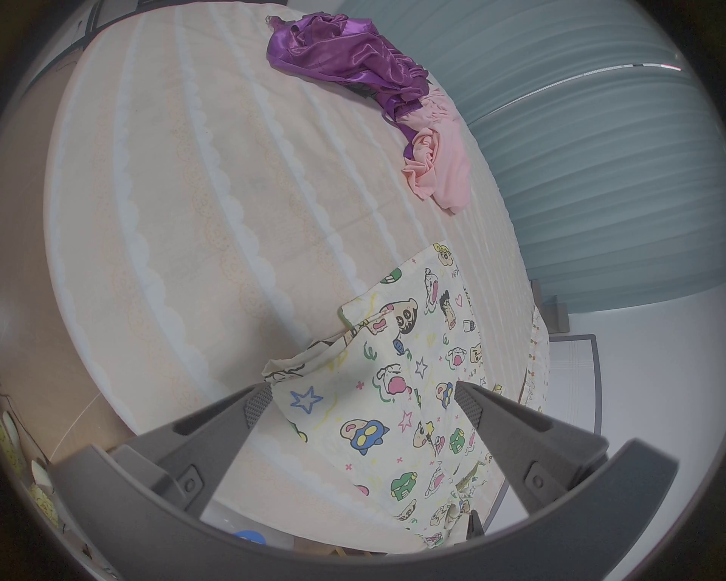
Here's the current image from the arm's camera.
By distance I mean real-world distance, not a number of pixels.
Operator: The point at column 439, row 343 from the point at column 356, row 446, distance? Round it.
Robot: 18 cm
Operator: Out of the point at column 356, row 446 and the point at column 439, row 343, which is closer in?
Robot: the point at column 356, row 446
Operator: Could you figure out which of the point at column 485, row 253 and the point at column 360, row 140 is farther away?
Robot: the point at column 485, row 253
Operator: Given the point at column 500, row 202 and the point at column 335, row 169, return the one closer to the camera.
Robot: the point at column 335, row 169
